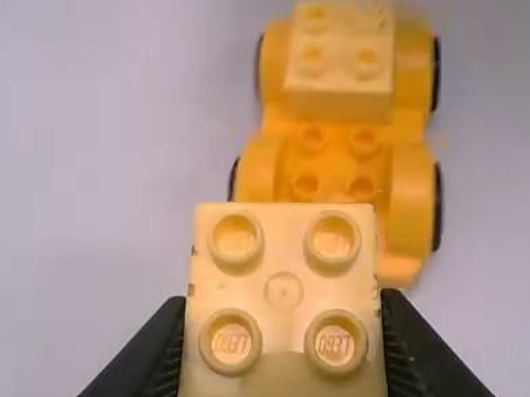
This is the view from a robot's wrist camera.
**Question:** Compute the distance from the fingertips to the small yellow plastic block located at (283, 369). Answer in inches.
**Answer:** 0.6 in

